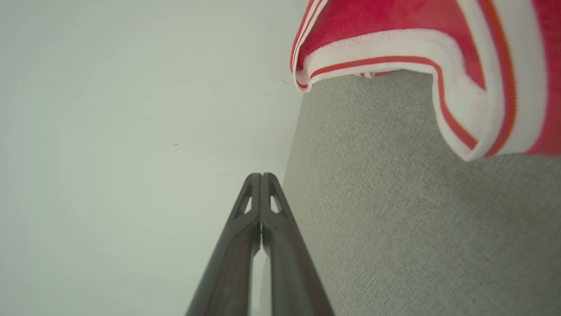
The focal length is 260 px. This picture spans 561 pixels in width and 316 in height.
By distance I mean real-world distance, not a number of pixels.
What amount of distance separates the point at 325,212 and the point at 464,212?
152 millimetres

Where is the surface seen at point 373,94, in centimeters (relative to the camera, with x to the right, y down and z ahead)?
(7.4, -5.0, 20.3)

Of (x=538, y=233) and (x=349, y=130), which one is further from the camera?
(x=349, y=130)

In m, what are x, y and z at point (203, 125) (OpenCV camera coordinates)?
(-0.184, -0.076, 0.595)

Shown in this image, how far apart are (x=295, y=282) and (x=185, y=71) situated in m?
0.550

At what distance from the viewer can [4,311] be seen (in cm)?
64.9

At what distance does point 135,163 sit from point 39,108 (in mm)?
227

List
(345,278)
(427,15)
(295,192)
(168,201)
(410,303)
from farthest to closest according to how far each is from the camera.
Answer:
(168,201) > (295,192) > (345,278) > (410,303) > (427,15)

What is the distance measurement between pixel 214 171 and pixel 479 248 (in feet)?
1.996

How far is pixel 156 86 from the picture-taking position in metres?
0.532

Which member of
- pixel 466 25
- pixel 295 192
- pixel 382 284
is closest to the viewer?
pixel 466 25

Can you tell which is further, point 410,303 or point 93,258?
point 93,258

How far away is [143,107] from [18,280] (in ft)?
2.335

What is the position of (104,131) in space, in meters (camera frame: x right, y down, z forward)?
(-0.408, -0.061, 0.562)

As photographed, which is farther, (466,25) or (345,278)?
(345,278)

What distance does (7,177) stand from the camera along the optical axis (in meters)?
0.563

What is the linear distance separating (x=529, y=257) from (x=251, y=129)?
55.2 cm

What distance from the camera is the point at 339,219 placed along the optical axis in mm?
242

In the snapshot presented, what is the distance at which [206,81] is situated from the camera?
54.3cm

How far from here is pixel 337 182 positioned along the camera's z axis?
0.825 ft

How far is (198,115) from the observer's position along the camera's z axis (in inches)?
22.81

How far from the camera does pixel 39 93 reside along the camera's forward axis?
0.492 meters

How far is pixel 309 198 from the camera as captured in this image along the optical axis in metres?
0.323
